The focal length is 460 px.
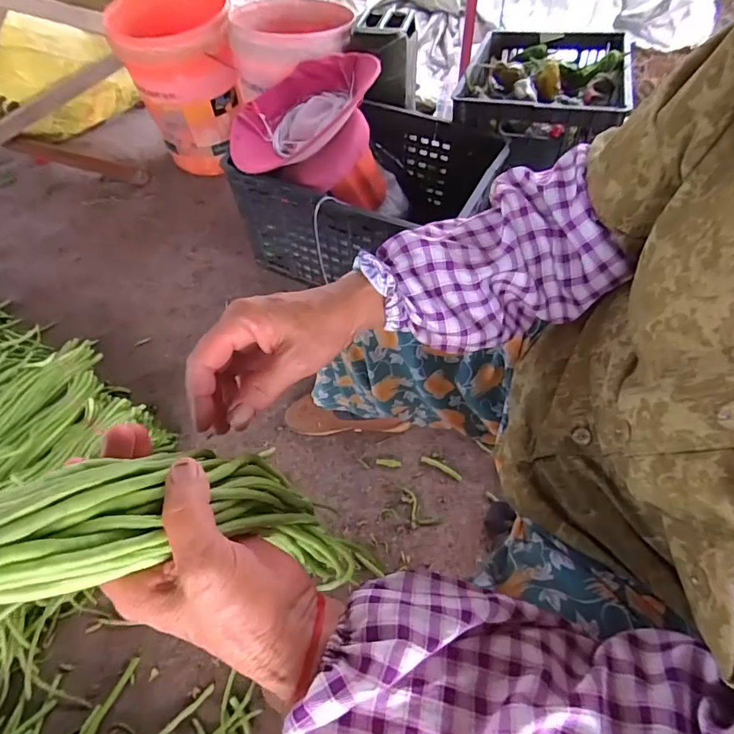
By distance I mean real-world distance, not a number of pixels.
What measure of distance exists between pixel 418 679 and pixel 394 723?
0.067 ft

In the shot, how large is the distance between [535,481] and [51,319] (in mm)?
1066

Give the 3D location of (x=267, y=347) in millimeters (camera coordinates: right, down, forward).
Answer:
(-66, -13, 304)

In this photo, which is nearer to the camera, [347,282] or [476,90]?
[347,282]

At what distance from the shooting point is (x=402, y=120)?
1.013 metres

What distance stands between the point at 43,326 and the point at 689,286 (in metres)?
1.143

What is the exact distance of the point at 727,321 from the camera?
0.688ft

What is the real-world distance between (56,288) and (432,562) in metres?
1.036

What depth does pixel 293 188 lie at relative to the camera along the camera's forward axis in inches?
33.89

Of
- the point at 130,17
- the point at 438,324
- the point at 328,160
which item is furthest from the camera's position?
the point at 130,17

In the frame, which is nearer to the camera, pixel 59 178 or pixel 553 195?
pixel 553 195

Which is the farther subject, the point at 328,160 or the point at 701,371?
the point at 328,160

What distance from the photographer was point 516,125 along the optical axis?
984 millimetres

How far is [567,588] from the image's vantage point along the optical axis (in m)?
0.310

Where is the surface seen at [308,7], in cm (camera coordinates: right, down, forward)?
(-15.0, -92.2, 118.5)

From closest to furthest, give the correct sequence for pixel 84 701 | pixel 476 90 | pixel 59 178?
pixel 84 701 → pixel 476 90 → pixel 59 178

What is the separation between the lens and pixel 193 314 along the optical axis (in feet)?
3.408

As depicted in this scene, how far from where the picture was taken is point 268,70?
3.498ft

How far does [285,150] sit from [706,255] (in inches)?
34.18

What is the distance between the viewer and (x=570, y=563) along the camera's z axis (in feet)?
1.043

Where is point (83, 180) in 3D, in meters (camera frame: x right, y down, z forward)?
(-0.803, -0.527, 1.308)

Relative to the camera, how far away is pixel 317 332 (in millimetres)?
302

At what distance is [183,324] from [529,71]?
1.045 meters
